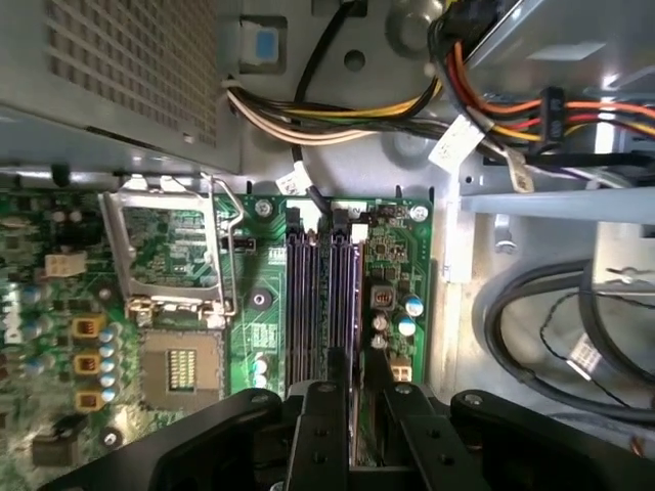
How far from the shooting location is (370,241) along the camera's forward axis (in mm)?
185

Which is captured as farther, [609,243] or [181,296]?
[181,296]

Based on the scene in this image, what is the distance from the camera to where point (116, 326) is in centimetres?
19.4

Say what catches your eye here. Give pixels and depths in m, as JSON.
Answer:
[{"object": "processor socket", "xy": [179, 362], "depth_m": 0.197}, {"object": "motherboard", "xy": [261, 302], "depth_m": 0.193}]

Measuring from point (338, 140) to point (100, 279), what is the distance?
131 mm

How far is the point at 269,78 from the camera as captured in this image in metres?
0.189

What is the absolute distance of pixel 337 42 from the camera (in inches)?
7.40

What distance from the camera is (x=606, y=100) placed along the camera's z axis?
0.171 metres

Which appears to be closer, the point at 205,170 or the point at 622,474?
the point at 622,474

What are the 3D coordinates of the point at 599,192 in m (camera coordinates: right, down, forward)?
(0.060, -0.013, 0.089)

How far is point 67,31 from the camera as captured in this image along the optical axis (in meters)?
0.066

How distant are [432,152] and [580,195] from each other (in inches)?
2.95

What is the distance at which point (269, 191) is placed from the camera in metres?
0.195

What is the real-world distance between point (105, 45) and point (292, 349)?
14.3 cm

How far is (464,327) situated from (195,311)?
134mm

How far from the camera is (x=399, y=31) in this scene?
0.188 metres

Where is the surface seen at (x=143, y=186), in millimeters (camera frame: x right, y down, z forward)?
(-73, -25, 159)

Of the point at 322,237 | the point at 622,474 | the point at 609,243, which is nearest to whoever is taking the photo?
the point at 622,474
